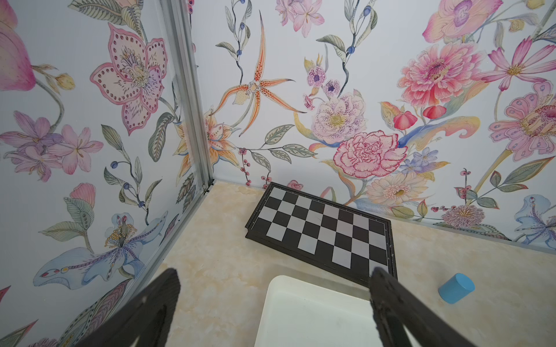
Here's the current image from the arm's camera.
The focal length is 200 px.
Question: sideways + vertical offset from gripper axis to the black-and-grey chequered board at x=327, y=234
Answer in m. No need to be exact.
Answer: right: 0.12 m, down: 0.23 m

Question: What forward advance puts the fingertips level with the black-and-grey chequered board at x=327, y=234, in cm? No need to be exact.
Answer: 26 cm

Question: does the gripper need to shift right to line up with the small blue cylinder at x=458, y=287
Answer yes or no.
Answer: yes

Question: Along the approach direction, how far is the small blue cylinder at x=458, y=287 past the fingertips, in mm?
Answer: 162 mm

